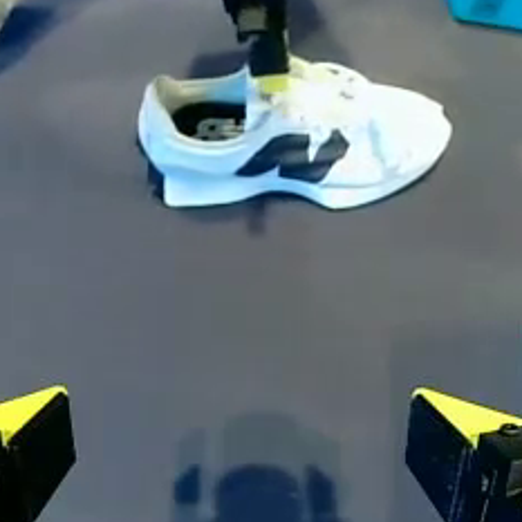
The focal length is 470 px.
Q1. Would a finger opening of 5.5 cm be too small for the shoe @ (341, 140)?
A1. Yes.

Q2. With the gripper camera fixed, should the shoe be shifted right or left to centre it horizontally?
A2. Left.

